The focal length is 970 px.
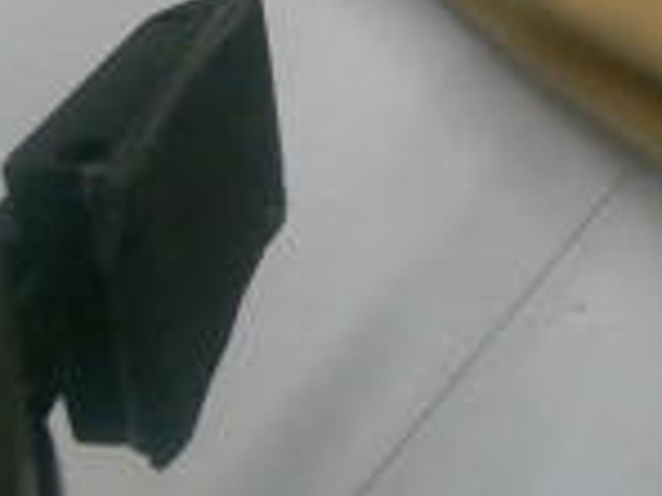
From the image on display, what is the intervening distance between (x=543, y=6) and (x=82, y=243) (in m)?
0.112

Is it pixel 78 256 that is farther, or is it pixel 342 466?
pixel 342 466

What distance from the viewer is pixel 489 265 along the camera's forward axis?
0.518 feet

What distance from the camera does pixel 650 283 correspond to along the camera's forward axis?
0.509 ft

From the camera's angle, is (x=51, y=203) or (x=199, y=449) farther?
(x=199, y=449)

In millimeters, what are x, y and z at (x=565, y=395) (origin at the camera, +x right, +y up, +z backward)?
(37, -23, -151)

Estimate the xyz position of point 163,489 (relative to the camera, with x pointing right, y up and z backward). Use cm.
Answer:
(-2.3, -3.4, -14.9)

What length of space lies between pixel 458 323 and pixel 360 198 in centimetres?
2.7

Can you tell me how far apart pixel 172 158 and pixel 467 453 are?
81 mm

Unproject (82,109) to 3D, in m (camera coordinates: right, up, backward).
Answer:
(-0.021, 0.012, -0.087)

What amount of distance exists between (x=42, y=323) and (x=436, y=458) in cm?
8.1

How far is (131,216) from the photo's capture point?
0.261 feet

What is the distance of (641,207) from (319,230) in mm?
54

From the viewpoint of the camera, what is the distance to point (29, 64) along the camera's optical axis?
0.574 ft

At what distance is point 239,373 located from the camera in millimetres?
154

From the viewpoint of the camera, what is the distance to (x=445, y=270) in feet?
0.519

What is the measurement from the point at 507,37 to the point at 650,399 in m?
0.069

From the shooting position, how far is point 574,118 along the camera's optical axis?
0.550ft

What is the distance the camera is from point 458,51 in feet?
0.572

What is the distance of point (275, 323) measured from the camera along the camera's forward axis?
0.515 ft
